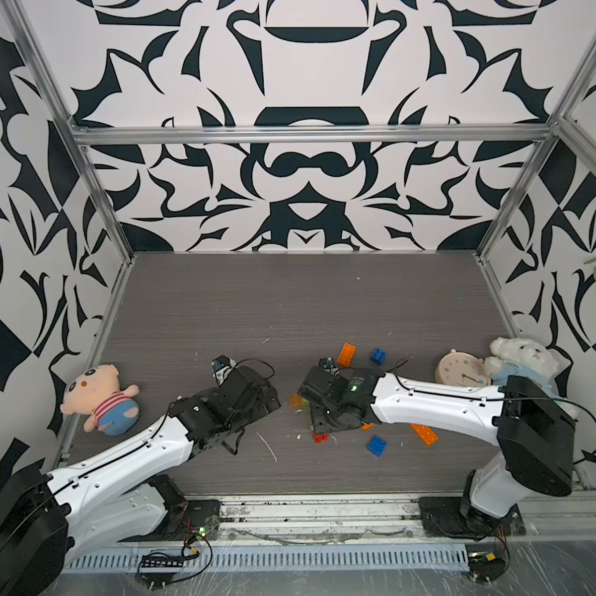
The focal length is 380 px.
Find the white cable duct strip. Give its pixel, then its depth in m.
(369, 557), 0.719 m
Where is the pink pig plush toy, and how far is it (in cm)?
(111, 408), 82.2 cm
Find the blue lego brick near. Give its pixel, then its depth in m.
(377, 445), 0.831 m
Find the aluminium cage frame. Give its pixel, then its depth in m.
(579, 515), 0.774 m
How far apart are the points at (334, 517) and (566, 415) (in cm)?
49.0
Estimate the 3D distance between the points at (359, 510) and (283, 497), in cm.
15.8
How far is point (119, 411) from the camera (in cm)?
82.9
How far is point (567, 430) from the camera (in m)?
0.478
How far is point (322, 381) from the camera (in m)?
0.657
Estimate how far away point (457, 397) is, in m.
0.507
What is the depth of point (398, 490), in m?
0.793
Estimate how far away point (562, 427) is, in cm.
47.9
